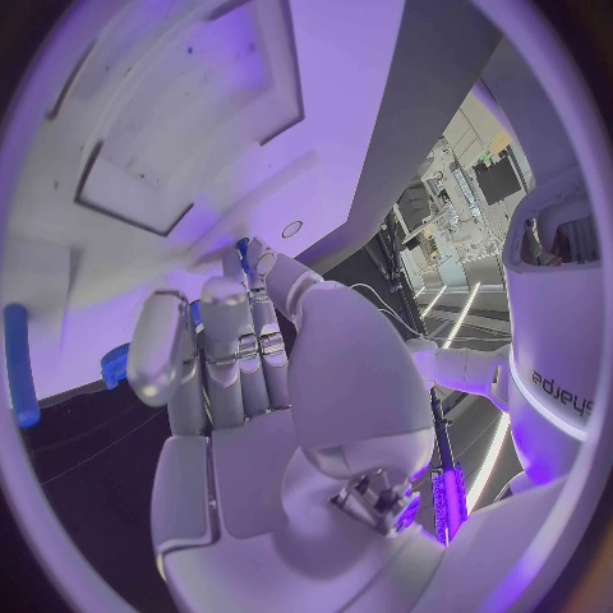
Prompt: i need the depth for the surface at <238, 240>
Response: about 12.5 cm

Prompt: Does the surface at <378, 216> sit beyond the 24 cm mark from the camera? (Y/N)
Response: Y

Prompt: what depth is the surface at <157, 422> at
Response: about 53.3 cm

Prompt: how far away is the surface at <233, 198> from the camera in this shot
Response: about 8.6 cm

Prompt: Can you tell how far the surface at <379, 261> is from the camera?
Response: about 67.8 cm

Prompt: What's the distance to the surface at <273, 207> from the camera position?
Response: about 11.7 cm

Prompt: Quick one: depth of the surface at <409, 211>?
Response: about 142.0 cm

